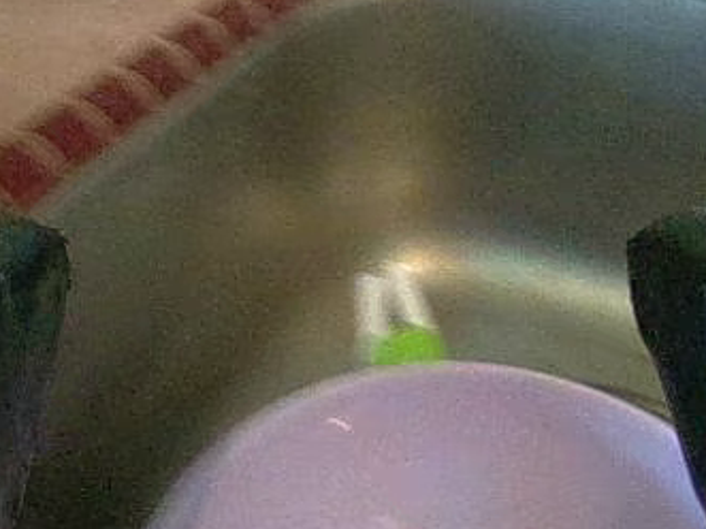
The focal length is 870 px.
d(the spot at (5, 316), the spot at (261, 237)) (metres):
0.217
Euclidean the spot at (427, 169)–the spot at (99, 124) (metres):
0.138
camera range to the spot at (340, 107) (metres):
0.304
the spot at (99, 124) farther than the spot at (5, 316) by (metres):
0.152
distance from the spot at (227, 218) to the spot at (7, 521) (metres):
0.201
